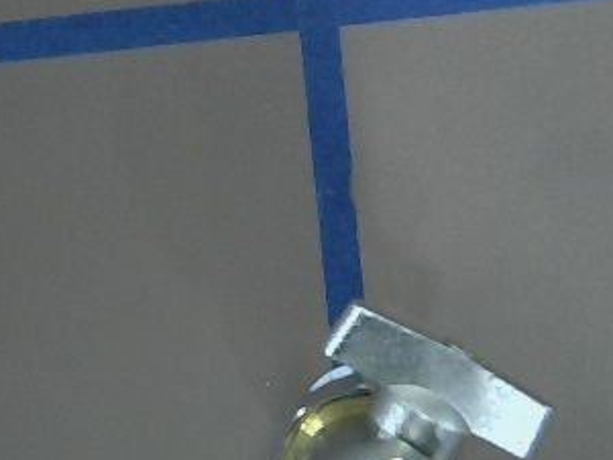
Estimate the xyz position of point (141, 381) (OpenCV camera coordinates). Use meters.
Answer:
(-0.044, 0.040, 0.250)

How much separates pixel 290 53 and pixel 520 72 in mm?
57

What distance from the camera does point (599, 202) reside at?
234 millimetres

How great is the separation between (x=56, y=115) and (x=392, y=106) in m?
0.085

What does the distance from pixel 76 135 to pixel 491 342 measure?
0.390 feet

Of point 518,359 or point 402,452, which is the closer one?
point 402,452

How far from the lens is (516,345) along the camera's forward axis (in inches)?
9.53

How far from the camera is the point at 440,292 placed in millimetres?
241

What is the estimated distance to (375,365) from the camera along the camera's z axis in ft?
0.634

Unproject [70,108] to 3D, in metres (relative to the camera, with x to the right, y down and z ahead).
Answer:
(-0.060, -0.031, 0.238)

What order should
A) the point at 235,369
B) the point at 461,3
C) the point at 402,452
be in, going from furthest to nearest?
the point at 235,369 > the point at 461,3 > the point at 402,452

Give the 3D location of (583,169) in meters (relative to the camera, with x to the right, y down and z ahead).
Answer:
(0.069, -0.015, 0.233)

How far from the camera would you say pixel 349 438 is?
19.7 centimetres

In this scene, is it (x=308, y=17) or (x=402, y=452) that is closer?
(x=402, y=452)

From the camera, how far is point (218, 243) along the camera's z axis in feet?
0.795

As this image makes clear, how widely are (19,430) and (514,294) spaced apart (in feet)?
0.448

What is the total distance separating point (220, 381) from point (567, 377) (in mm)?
90

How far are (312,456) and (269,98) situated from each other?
89 millimetres

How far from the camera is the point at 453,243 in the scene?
0.782 feet

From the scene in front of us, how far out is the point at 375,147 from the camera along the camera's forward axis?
0.772ft

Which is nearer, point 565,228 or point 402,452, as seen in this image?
point 402,452

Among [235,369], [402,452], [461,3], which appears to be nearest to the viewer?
[402,452]

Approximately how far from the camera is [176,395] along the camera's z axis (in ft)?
0.822
